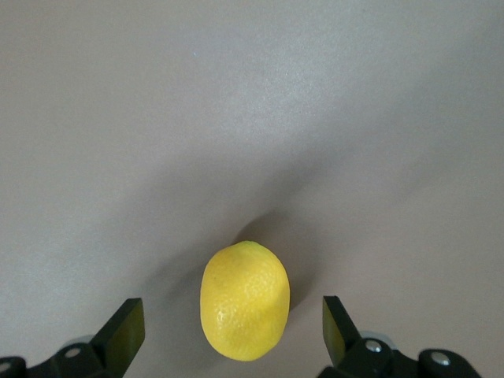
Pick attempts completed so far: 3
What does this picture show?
A yellow lemon rests on a plain grey surface between the two open dark fingers of a gripper.
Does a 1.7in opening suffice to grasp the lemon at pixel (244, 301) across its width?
no
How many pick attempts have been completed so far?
3 pick attempts
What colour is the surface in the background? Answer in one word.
Grey
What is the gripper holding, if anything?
Nothing
